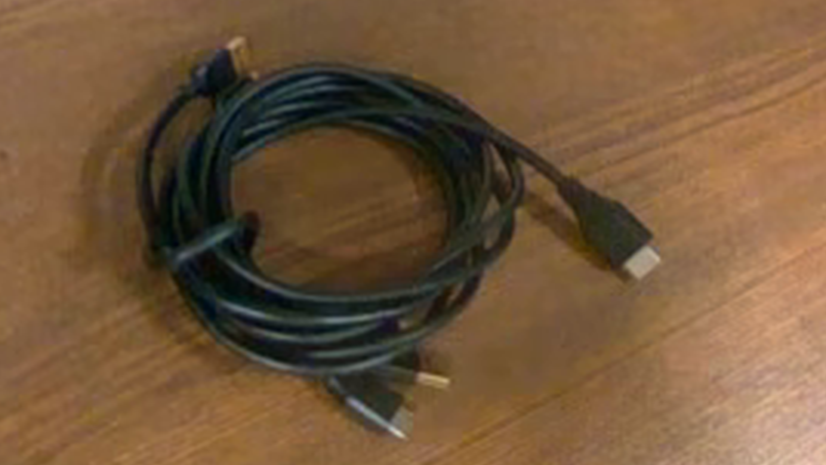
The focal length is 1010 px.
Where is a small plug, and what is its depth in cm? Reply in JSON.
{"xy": [614, 229], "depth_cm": 42.0}
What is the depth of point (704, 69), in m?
0.50
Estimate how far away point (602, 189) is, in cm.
44.8
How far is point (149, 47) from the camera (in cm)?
42.8
